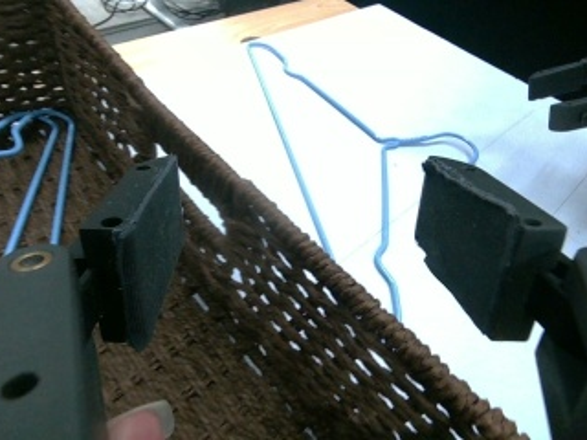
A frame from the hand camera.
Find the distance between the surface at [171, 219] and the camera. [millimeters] Approx. 104mm.
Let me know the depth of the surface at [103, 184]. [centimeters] Approx. 30cm.
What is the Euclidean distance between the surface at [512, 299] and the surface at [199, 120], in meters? Approx. 0.35m.
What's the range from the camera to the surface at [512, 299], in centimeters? Approx. 9cm.
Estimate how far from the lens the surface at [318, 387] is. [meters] Approx. 0.19m.
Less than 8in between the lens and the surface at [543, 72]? No.
